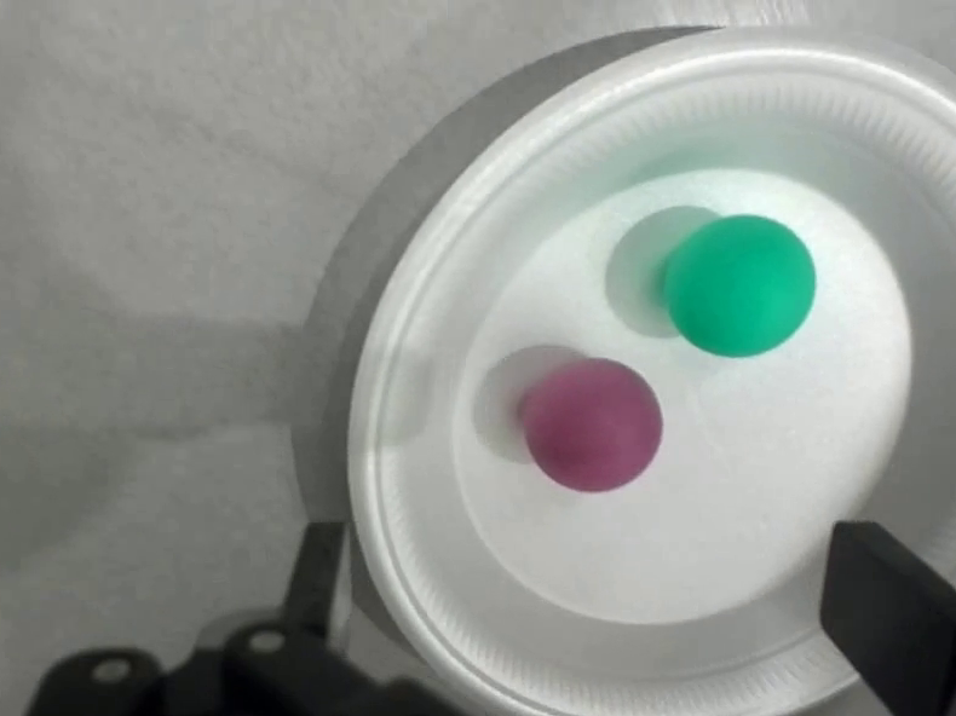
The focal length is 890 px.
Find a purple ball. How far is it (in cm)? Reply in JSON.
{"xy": [587, 409], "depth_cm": 24.6}
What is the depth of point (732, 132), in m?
0.239
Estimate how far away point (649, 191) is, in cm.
25.0
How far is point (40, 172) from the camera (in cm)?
22.9
